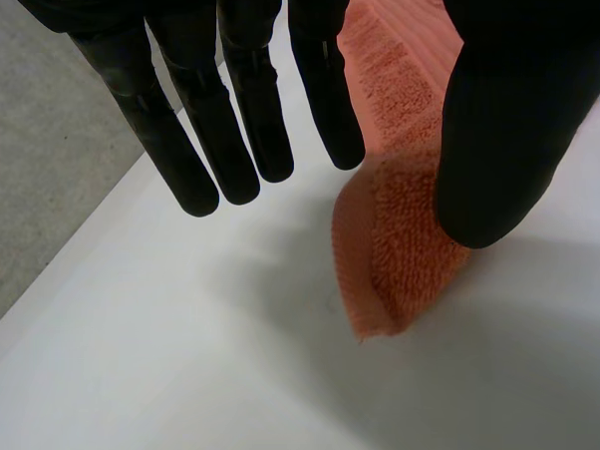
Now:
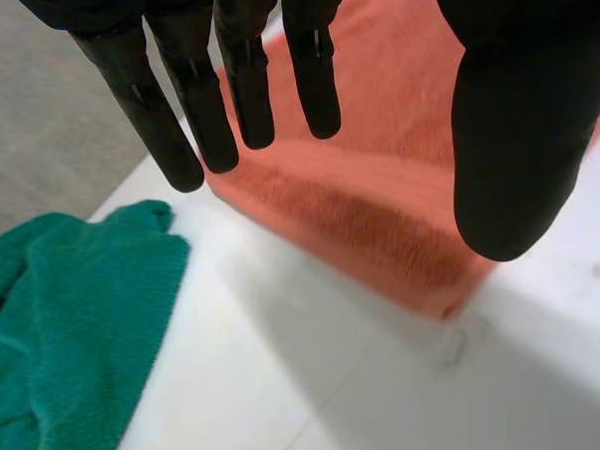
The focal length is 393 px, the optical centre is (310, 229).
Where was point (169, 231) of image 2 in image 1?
out of view
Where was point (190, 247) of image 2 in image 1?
out of view
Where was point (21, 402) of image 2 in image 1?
out of view
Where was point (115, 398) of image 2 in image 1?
out of view
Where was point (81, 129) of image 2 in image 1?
out of view
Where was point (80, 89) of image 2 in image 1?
out of view
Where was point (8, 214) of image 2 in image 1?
out of view
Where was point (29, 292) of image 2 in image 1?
out of view
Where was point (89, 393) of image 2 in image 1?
out of view
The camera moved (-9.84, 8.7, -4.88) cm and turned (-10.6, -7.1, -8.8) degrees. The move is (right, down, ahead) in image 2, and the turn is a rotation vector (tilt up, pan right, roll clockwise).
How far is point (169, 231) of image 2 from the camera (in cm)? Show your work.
Match in image 1: out of view, so can't triangulate
Estimated depth ≈ 35.6 cm
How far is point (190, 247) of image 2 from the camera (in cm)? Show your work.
Match in image 1: out of view, so can't triangulate
Estimated depth ≈ 31.4 cm
